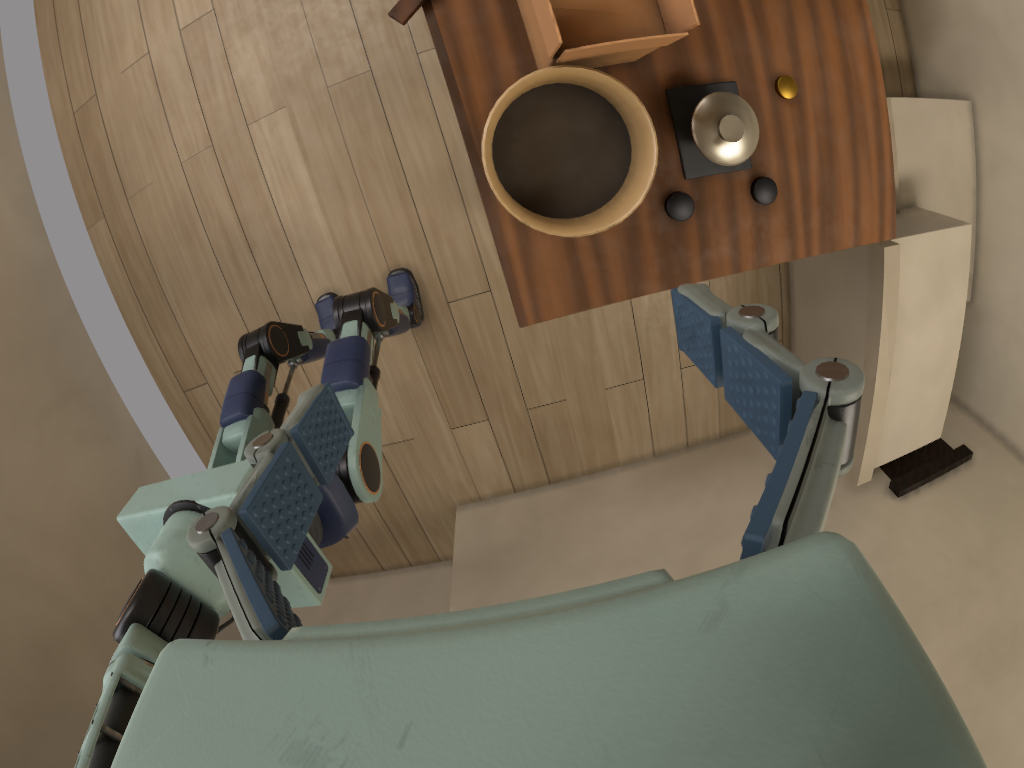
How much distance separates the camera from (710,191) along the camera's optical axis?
1.968ft

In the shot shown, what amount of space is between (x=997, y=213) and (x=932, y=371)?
2.187ft

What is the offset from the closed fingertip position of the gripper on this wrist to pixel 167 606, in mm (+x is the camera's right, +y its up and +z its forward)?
(-371, -247, 218)

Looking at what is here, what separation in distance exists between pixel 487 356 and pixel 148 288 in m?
1.278

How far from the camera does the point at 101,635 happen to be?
110.3cm

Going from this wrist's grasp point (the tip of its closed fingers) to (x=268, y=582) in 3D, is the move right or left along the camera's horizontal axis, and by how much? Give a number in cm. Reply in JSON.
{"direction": "left", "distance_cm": 5.4}

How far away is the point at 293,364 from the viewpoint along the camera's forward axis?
112.5 cm

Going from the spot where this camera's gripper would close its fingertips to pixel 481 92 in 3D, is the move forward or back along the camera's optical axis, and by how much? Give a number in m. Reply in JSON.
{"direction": "forward", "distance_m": 0.362}

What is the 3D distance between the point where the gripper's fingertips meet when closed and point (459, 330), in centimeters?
136.3

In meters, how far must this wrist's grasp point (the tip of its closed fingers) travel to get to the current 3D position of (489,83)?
0.520

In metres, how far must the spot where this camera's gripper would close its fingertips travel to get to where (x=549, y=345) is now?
1.391

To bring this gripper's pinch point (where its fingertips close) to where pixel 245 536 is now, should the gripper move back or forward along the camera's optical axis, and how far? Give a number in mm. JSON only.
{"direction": "back", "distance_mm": 58}

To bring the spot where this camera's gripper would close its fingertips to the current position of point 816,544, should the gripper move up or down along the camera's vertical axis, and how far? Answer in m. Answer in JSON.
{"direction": "down", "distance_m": 0.022}

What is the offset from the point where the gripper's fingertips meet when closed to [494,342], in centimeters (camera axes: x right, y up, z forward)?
(-5.3, 12.8, 136.8)

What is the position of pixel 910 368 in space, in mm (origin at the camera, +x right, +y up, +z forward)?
(1154, 45, 1054)

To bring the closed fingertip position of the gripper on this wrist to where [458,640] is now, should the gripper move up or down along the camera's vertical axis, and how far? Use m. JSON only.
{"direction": "down", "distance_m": 0.032}

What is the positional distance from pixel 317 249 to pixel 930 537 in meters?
2.104

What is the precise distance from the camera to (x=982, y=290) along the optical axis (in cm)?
113.2

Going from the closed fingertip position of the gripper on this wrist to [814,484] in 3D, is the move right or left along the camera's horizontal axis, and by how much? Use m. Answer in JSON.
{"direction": "right", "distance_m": 0.059}

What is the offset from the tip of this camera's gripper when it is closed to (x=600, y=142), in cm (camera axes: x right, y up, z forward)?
(10.9, 28.1, 34.4)
